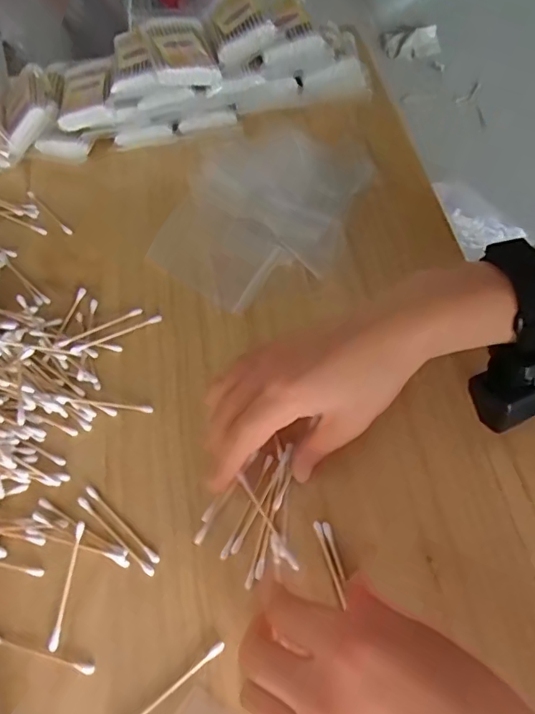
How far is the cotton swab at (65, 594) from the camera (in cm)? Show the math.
Endpoints: (82, 521), (51, 653)
Physical size ≈ 8.3 cm
Size in the image = √((82 − 51)² + (653 − 521)²) = 136 px
Focal length ≈ 490 px
Distance from the camera = focal length × physical size / size in the image = 490 × 8.3 / 136 = 29.9 cm
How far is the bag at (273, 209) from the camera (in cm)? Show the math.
Endpoints: (318, 141), (210, 301)
Physical size ≈ 17.0 cm
Size in the image = √((318 − 210)² + (301 − 141)²) = 193 px
Distance from the camera = focal length × physical size / size in the image = 490 × 17.0 / 193 = 43.2 cm
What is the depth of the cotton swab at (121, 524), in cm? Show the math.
Endpoints: (85, 486), (159, 562)
Physical size ≈ 6.8 cm
Size in the image = √((159 − 85)² + (562 − 486)²) = 106 px
Distance from the camera = focal length × physical size / size in the image = 490 × 6.8 / 106 = 31.4 cm
